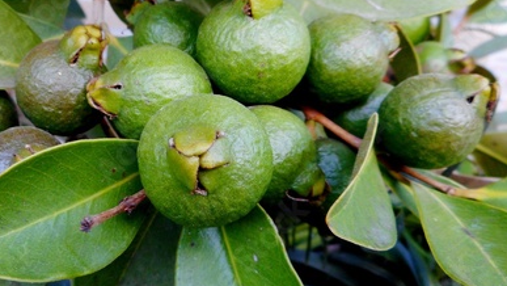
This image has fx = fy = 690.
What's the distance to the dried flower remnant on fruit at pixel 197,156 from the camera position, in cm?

14

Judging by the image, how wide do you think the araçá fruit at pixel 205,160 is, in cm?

3

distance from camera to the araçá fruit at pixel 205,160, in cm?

14

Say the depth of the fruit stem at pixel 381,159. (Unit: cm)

20

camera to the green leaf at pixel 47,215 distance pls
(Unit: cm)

16

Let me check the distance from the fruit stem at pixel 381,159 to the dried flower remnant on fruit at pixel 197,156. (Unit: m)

0.08

